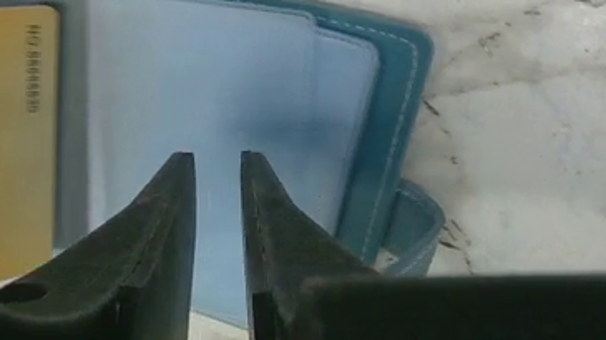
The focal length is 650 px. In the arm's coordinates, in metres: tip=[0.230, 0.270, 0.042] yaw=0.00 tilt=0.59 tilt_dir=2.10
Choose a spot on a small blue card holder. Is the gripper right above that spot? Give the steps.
Small blue card holder: pixel (389, 214)
Going straight down, the gripper lands at: (243, 133)
Gap right in the picture: about 0.037 m
Gap up in the picture: about -0.020 m
Picture right, in the arm's axes = (cos(yaw), sin(yaw)) = (cos(0.00), sin(0.00)) = (1.000, 0.000)
Picture up, in the arm's axes = (-sin(yaw), cos(yaw)) = (0.000, 1.000)
Move = gap right * picture right + gap up * picture up = 0.037 * (1.000, 0.000) + (-0.020) * (0.000, 1.000) = (0.037, -0.020) m
New position = tip + move = (0.230, 0.270) + (0.037, -0.020) = (0.267, 0.250) m
Distance to move = sqrt(0.037^2 + (-0.020)^2) = 0.042 m
Lined up (within 0.02 m)? 0.042 >= 0.02, so no
